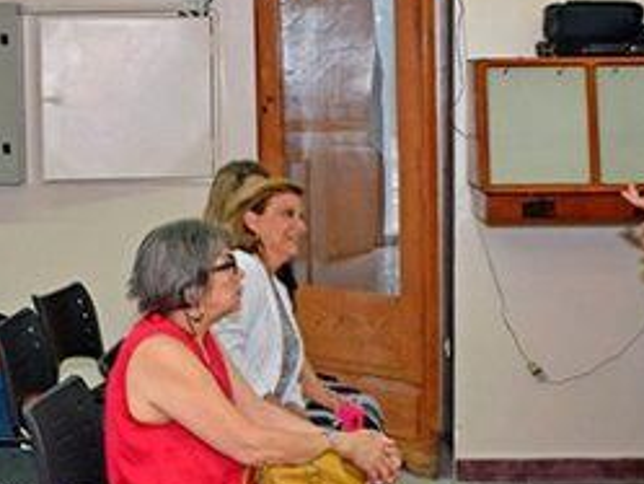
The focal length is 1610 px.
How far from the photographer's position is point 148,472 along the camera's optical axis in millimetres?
3410

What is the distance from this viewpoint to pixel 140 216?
271 inches

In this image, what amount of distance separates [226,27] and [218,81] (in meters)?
0.23

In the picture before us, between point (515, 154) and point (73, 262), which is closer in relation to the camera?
point (515, 154)

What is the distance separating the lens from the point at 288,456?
3379 mm

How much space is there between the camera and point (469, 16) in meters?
5.89

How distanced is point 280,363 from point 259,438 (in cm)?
87

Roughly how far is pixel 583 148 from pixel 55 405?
2562 mm

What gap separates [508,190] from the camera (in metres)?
5.56

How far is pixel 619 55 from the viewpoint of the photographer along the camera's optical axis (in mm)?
5618

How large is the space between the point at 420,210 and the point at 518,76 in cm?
69

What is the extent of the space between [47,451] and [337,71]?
10.8 feet

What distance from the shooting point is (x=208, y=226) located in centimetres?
358

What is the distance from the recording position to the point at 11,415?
15.1 feet

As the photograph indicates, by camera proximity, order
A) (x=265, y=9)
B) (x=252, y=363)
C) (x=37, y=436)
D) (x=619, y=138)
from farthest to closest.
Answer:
(x=265, y=9) → (x=619, y=138) → (x=252, y=363) → (x=37, y=436)

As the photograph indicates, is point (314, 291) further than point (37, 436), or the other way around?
point (314, 291)

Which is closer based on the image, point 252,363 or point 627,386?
point 252,363

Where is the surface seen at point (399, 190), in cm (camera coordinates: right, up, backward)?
(29, 20, -615)

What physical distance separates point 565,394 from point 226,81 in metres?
1.96

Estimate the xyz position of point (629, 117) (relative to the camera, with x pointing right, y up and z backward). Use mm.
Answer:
(1053, 424, -5578)

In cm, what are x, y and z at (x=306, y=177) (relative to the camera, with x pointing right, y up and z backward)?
(-6, 26, -657)

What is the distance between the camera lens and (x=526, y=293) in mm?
6009

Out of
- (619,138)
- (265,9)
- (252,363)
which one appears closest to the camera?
(252,363)
